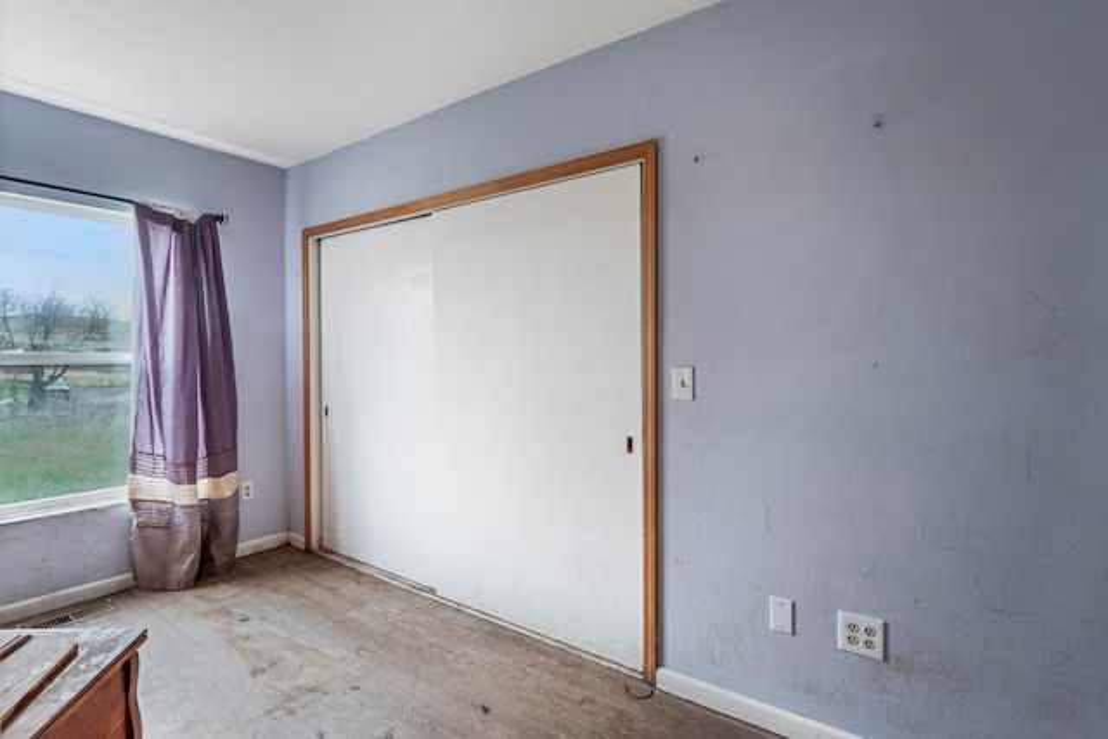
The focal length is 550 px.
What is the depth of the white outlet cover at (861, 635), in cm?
165.9
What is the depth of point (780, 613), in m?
1.79
